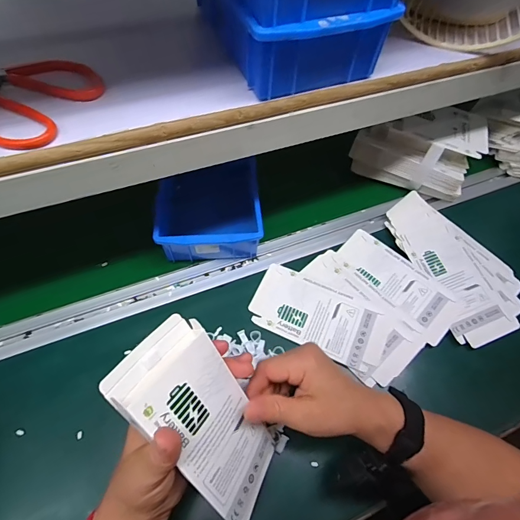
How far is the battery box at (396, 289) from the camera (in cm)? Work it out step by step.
Opposite edges: (352, 235), (449, 328)
True size ≈ 18.4 cm
Apparent size = sqrt((449 - 352)^2 + (328 - 235)^2) = 134 px
Focal length ≈ 360 px
Depth = focal length * true size / apparent size = 360 * 18.4 / 134 = 49.4 cm
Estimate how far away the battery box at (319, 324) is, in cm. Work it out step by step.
Opposite edges: (256, 289), (384, 348)
True size ≈ 18.0 cm
Apparent size = sqrt((384 - 256)^2 + (348 - 289)^2) = 141 px
Depth = focal length * true size / apparent size = 360 * 18.0 / 141 = 46.0 cm
